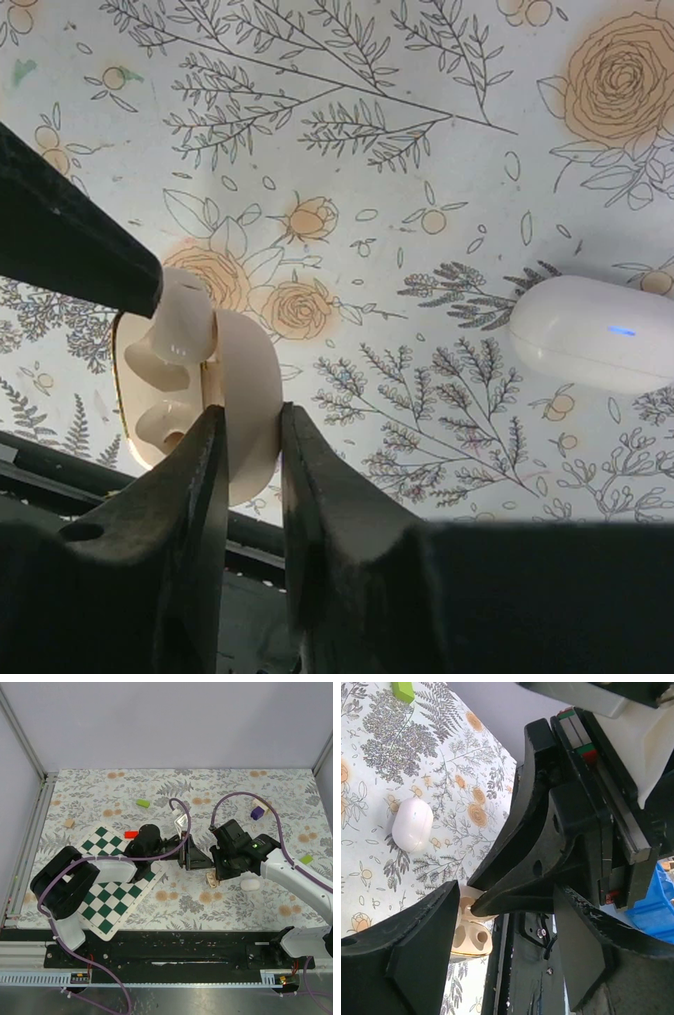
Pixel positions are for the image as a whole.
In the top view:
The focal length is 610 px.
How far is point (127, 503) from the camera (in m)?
0.09
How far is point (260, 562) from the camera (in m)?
0.32
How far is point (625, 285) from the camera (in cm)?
23.4
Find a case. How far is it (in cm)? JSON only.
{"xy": [243, 368], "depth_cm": 13.2}
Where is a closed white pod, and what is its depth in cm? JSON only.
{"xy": [604, 333], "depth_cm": 22.0}
